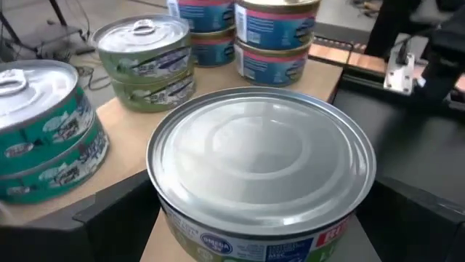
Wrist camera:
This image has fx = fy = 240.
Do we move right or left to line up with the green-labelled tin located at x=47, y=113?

Left.

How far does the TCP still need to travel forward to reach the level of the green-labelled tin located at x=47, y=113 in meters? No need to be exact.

0.04 m.

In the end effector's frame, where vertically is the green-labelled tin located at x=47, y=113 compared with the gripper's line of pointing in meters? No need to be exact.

Up 0.02 m.

